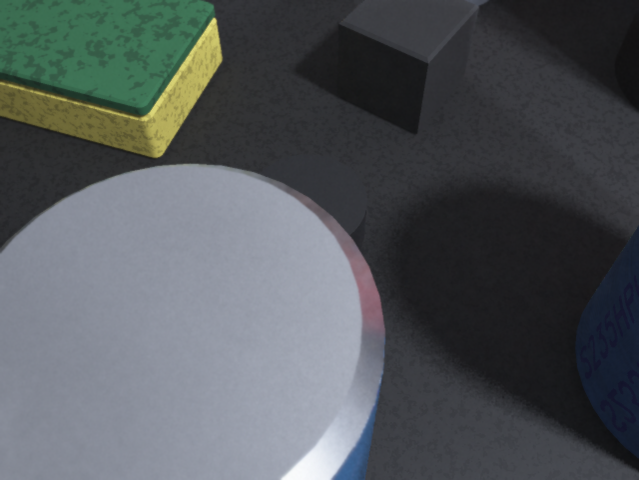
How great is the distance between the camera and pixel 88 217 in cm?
12.3

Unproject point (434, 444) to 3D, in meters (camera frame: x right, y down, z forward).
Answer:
(0.036, 0.063, 0.210)

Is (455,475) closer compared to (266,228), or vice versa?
(266,228)

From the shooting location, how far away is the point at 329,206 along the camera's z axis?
23.8 centimetres

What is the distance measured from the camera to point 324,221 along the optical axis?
0.405 ft

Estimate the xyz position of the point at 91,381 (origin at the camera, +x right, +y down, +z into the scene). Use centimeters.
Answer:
(-3.6, 2.2, 10.6)

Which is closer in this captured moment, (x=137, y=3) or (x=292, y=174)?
(x=292, y=174)

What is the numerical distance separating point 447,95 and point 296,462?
0.223 metres

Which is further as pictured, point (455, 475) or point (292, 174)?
point (292, 174)

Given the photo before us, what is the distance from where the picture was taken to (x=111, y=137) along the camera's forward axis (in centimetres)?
27.3

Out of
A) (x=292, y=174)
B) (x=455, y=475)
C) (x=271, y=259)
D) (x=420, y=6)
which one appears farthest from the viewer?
(x=420, y=6)

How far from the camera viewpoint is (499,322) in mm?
233

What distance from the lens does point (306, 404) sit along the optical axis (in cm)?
10.3

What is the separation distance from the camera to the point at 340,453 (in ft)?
0.335

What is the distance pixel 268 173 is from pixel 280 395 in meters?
0.152

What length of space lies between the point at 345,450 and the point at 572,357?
0.147m

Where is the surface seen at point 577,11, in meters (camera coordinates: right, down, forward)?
(0.125, -0.110, 0.327)

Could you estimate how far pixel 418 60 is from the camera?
25.2 centimetres

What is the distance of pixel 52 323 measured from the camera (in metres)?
0.111

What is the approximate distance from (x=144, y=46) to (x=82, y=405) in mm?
198

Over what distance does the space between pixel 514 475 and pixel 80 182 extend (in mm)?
192

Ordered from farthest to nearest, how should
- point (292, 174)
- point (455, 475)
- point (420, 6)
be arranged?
point (420, 6) → point (292, 174) → point (455, 475)
